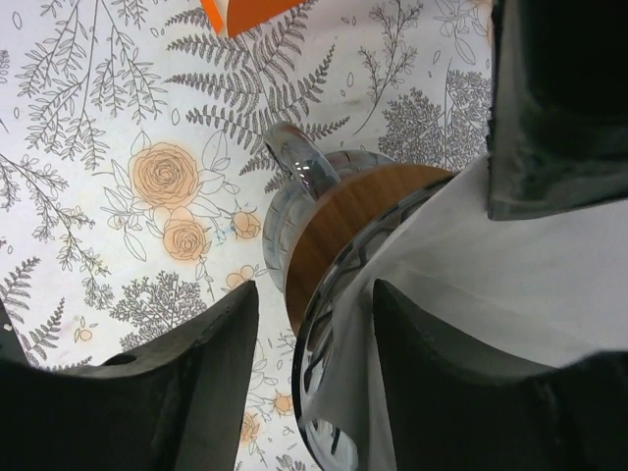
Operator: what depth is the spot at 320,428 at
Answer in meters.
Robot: 0.118 m.
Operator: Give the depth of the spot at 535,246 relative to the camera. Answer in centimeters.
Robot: 11.0 cm.
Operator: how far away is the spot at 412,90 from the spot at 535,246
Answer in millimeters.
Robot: 171 mm.
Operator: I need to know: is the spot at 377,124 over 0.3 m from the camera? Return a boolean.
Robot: False
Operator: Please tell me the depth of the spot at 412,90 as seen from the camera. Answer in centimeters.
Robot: 24.9 cm.
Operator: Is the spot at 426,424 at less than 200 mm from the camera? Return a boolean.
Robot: True
